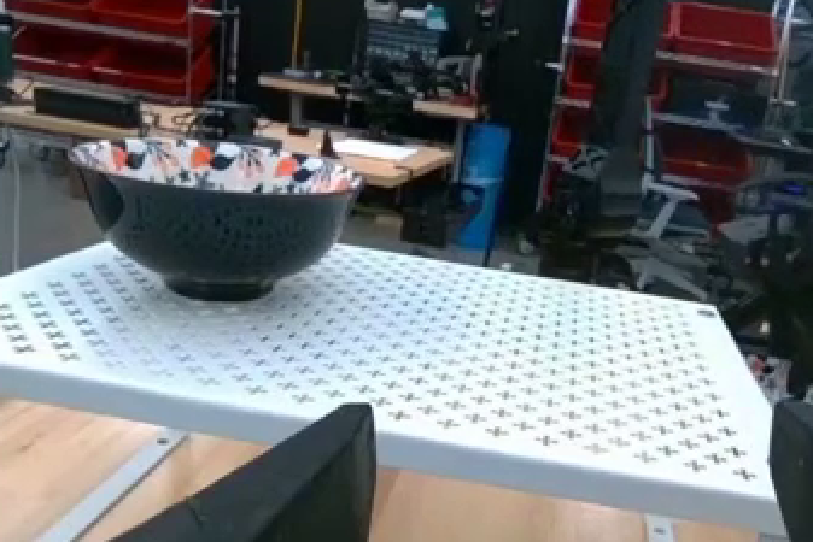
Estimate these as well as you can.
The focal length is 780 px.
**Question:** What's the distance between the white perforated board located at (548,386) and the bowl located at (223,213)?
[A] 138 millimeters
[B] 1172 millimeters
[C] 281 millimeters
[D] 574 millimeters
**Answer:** A

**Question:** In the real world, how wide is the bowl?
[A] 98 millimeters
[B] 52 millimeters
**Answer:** A

